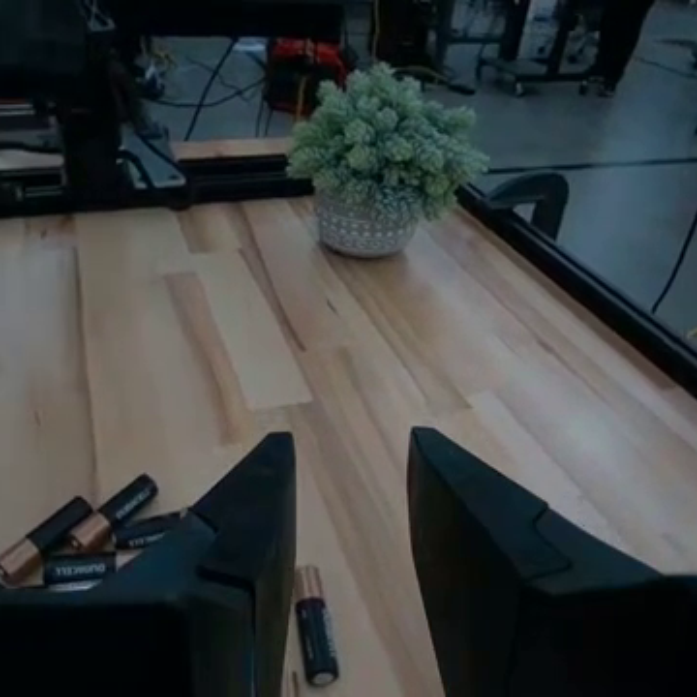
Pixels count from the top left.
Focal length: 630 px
Is the gripper's horizontal pixel coordinate larger or smaller than the Duracell battery @ <43, 541>'s, when x is measured from the right edge of the camera image?
smaller

If this image were spun half a turn, would the gripper appear left of the black-and-copper battery @ <90, 535>?
yes

